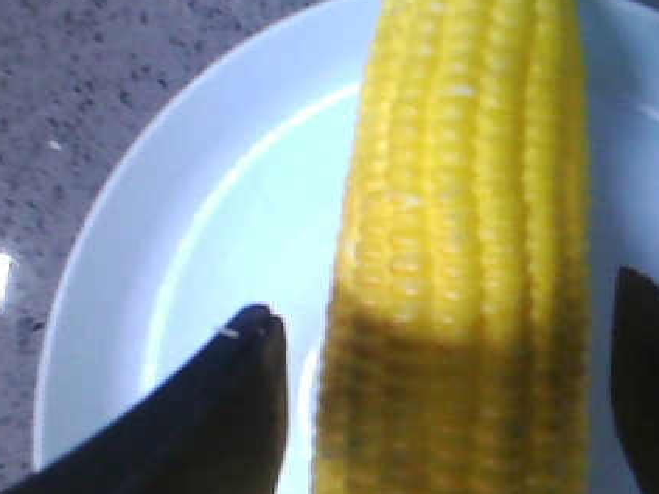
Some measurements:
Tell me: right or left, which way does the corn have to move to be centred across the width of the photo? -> Left.
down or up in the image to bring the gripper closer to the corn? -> Down.
